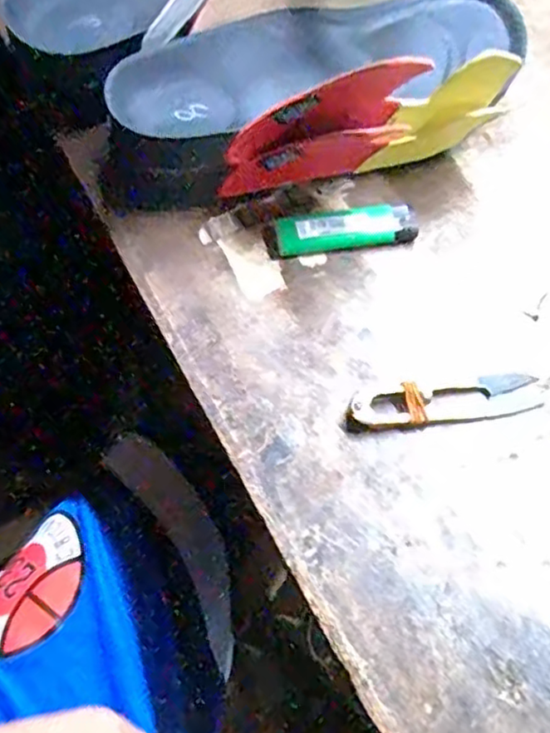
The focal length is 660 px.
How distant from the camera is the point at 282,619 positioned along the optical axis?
452mm

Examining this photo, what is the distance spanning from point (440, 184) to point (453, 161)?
0.78 inches

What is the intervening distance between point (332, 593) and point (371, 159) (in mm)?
243

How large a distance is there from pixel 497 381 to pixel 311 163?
155mm

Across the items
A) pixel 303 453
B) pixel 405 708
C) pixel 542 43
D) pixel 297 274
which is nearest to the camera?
pixel 405 708

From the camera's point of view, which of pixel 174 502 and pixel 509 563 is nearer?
pixel 509 563

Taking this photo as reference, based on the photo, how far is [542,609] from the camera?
0.981 ft

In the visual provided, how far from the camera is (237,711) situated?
426mm

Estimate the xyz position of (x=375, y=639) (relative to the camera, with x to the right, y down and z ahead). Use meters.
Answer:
(0.045, 0.121, 0.292)

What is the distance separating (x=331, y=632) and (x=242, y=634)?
172 mm

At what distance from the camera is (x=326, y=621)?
296 mm

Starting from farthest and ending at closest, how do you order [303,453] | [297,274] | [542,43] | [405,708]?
[542,43]
[297,274]
[303,453]
[405,708]

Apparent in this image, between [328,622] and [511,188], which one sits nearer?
[328,622]

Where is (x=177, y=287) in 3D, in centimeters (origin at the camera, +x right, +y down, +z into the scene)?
(-5.4, -4.3, 36.8)

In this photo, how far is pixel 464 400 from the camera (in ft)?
1.120

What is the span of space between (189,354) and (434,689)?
19.7 cm

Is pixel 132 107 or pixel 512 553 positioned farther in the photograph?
pixel 132 107

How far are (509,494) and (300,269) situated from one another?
0.163m

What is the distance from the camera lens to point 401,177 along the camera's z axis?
0.403 m

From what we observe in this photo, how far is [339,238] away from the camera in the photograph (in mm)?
376

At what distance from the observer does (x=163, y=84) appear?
37.0 centimetres

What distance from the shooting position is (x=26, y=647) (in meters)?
0.401

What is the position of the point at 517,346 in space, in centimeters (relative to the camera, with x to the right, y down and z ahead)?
(13.1, -1.1, 35.7)
